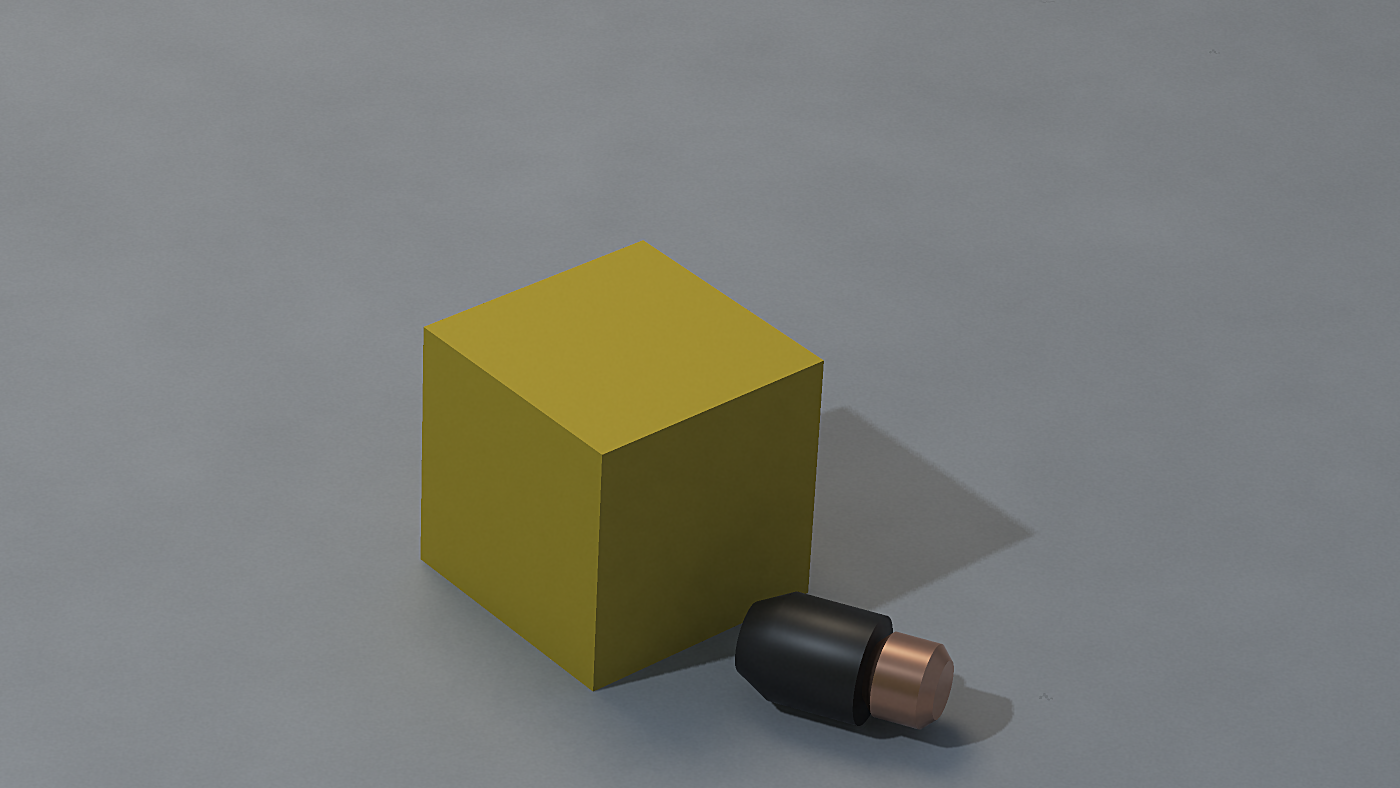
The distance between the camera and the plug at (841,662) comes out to 34.5 in.
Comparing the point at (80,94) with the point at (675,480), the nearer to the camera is the point at (675,480).
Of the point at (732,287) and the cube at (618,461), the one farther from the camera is the point at (732,287).
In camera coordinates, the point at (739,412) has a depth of 34.8 in.
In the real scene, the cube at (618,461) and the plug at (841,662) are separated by 2.2 in, point to point.
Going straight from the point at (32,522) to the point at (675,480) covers 5.4 in.
